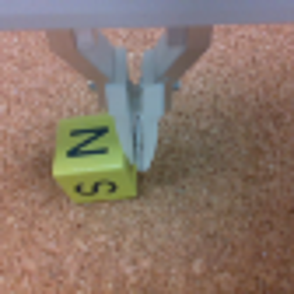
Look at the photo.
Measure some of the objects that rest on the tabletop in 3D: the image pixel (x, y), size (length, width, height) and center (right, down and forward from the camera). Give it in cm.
yellow letter cube: [89, 162], [3.6, 3.3, 3.7], [-2.6, 0.7, 19.2] cm

